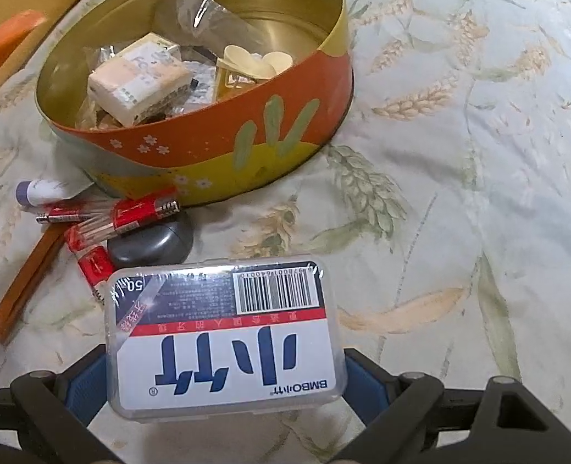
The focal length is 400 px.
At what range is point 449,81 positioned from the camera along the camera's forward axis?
0.311 m

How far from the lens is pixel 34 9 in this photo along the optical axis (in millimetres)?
432

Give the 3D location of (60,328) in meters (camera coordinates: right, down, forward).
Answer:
(-0.154, 0.066, 0.246)

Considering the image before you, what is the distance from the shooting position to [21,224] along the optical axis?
30.7 centimetres

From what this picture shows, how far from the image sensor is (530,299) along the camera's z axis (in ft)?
0.698

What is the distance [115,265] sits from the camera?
0.259 m

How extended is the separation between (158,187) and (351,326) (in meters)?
0.159

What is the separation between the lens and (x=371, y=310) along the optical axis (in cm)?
22.6

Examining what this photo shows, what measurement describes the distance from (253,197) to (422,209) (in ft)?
0.377

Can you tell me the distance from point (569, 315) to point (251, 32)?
34.9 centimetres

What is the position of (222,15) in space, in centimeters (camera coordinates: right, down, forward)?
(-5.5, -21.2, 35.8)

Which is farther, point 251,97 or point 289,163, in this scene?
point 289,163

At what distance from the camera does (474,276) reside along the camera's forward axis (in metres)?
0.227

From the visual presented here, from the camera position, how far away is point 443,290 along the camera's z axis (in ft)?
0.741

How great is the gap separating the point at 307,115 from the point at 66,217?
19.9 centimetres

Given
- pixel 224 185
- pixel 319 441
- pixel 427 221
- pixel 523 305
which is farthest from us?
pixel 224 185

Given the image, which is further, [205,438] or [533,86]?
[533,86]

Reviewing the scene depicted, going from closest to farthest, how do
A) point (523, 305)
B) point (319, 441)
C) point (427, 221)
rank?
1. point (319, 441)
2. point (523, 305)
3. point (427, 221)

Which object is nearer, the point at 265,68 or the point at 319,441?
the point at 319,441

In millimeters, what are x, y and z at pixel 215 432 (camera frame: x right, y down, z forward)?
(-35, 108, 199)

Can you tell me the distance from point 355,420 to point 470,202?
15.6cm

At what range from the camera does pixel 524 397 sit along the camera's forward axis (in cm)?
7.7

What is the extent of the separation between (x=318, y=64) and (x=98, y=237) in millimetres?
185
